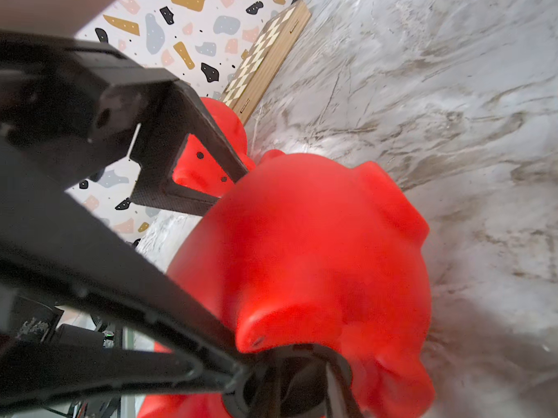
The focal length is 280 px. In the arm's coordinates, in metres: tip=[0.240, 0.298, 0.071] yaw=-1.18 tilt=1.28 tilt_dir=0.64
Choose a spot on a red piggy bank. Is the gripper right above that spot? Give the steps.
Red piggy bank: at (298, 261)
Spot straight below the gripper: (304, 381)
Offset right in the picture: about 0.026 m (as if seen from straight overhead; perspective puts the point's pixel left of the landing spot)
Offset up in the picture: about 0.018 m
Picture right, in the arm's axes = (cos(yaw), sin(yaw)) = (cos(-1.18), sin(-1.18)) = (0.381, -0.925)
Picture up, in the arm's axes = (-sin(yaw), cos(yaw)) = (0.925, 0.381)
Move = offset right * picture right + offset up * picture up = 0.026 * (0.381, -0.925) + 0.018 * (0.925, 0.381) = (0.027, -0.017) m
New position = tip + move = (0.240, 0.298) + (0.027, -0.017) = (0.267, 0.281) m
Distance to move = sqrt(0.027^2 + (-0.017)^2) = 0.032 m
Lined up (within 0.02 m)? 0.032 >= 0.02, so no
